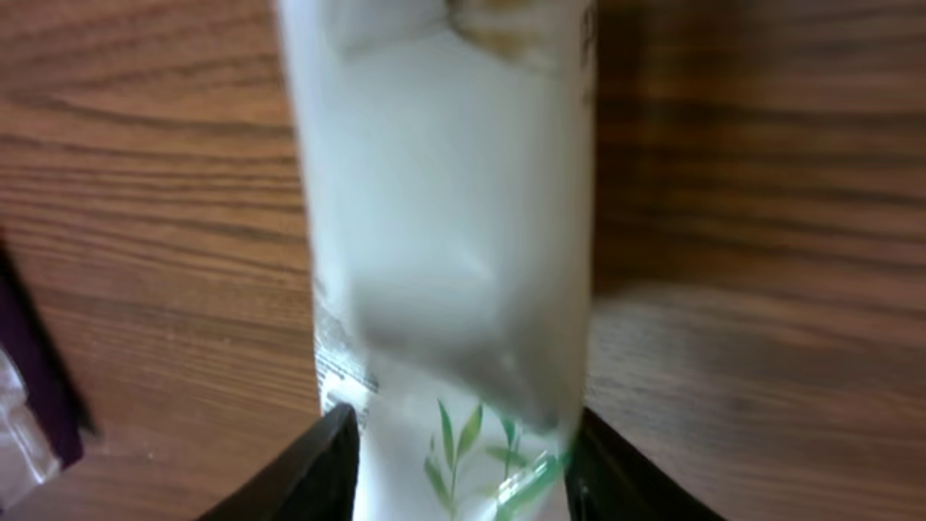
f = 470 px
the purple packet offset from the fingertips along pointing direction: 0.075 m
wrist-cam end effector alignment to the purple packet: Left: 0.179 m; down: 0.081 m
